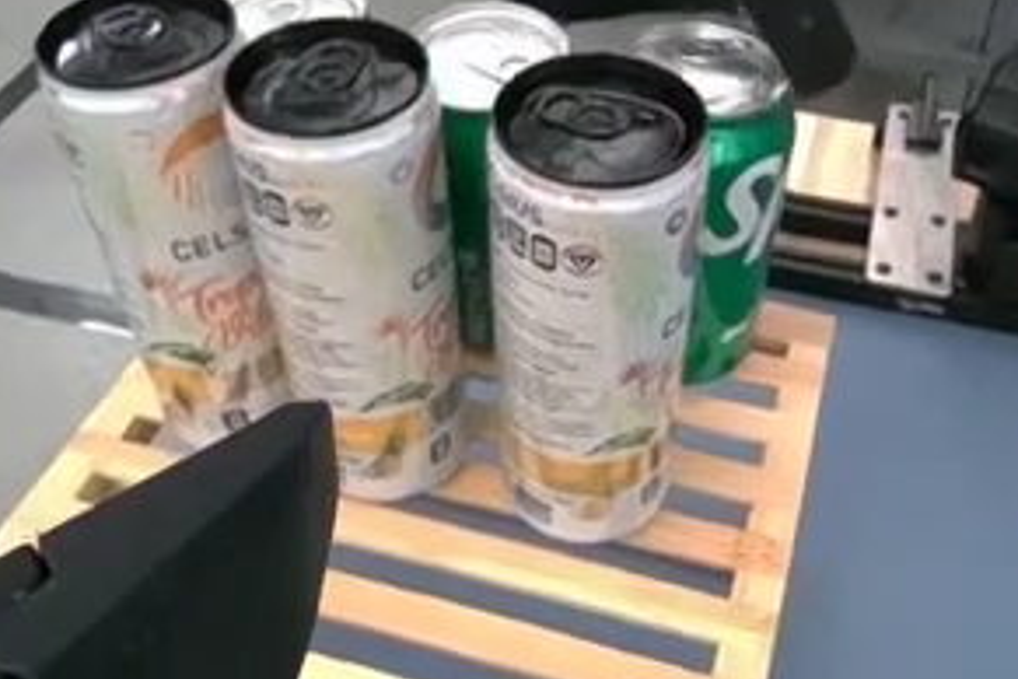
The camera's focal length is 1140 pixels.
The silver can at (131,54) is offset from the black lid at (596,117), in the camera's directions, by 13 cm to the left, 2 cm up and 2 cm forward.
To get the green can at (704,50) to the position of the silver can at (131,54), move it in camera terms 16 cm to the left, 1 cm down and 3 cm back.
